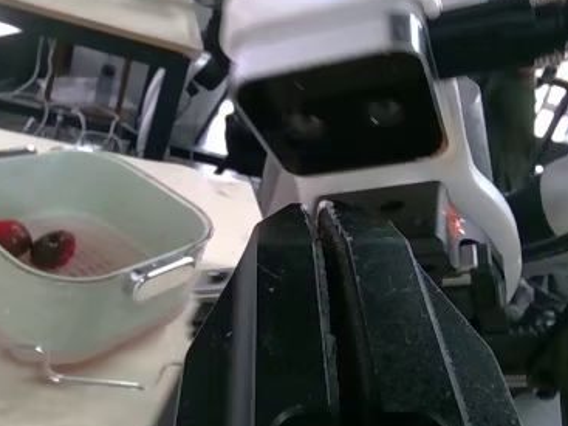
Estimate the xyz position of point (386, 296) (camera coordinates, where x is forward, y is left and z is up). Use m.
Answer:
(0.068, -0.011, -0.009)

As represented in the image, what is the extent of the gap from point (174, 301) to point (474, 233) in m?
0.282

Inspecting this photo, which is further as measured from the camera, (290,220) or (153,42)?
(153,42)

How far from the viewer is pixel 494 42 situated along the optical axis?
0.121 meters

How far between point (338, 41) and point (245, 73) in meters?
0.019

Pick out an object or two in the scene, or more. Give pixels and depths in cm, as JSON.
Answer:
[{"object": "white colander", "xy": [71, 211], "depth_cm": 47.7}]

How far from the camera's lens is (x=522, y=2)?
0.394 ft

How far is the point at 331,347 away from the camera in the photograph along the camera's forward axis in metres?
0.063

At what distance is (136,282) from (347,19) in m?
0.265

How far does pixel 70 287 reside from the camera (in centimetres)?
33.5

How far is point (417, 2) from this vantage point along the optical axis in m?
0.114

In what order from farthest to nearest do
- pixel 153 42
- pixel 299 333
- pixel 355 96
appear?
pixel 153 42
pixel 355 96
pixel 299 333

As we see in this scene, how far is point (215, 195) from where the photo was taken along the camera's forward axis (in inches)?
25.85

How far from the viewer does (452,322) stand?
6.8 cm

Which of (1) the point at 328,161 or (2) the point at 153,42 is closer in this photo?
(1) the point at 328,161

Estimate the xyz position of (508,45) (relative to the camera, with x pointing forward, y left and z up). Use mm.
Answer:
(121, -45, 33)

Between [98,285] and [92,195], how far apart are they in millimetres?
156

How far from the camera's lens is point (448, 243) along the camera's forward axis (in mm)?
156
